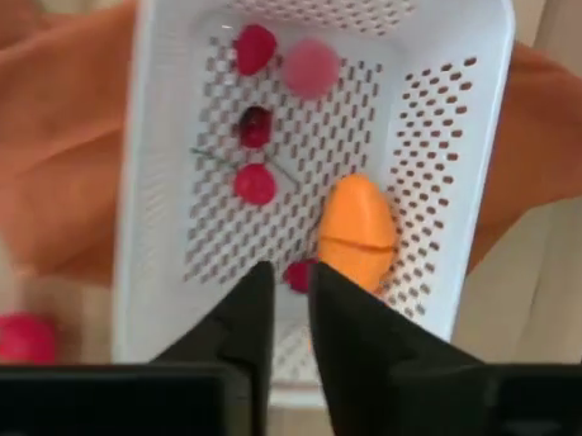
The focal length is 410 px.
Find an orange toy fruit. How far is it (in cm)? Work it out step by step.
Position in the image: (356, 227)
Opposite edges: (324, 212), (393, 247)
Apparent size = sqrt((393 - 324)^2 + (247 - 212)^2) = 77 px
Physical size ≈ 4.3 cm
Distance from the camera = focal length * physical size / apparent size = 410 * 4.3 / 77 = 22.9 cm
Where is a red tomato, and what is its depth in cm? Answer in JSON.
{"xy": [13, 339], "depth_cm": 23.3}
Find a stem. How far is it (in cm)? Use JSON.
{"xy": [270, 159], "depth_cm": 24.8}
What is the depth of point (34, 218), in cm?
21.9
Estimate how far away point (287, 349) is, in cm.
21.2
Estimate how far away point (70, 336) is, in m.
0.275
